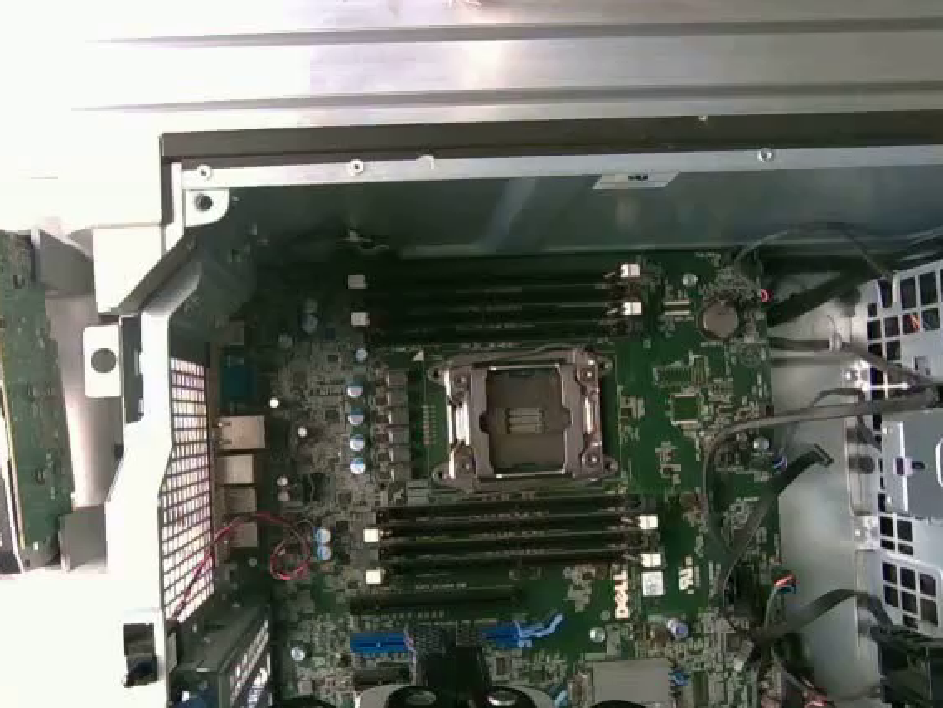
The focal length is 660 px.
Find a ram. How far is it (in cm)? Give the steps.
Pixel: (25, 395)
Endpoints: (13, 234), (50, 560)
Size in pixels = sqrt((50 - 13)^2 + (560 - 234)^2) = 328 px
Real size ≈ 16.1 cm
Depth = focal length * real size / size in pixels = 660 * 16.1 / 328 = 32.4 cm
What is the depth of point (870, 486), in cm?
37.1
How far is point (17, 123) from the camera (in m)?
0.384
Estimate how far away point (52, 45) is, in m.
0.385
